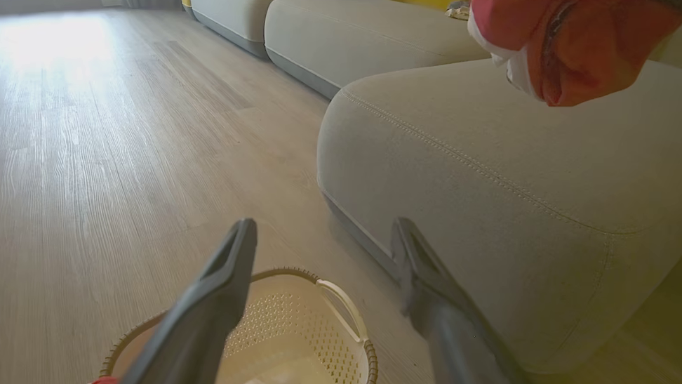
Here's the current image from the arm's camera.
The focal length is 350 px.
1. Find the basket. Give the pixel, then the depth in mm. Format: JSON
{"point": [371, 366], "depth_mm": 414}
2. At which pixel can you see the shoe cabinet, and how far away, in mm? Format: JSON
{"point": null, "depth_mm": null}
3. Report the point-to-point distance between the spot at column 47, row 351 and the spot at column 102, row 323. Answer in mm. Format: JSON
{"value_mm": 84}
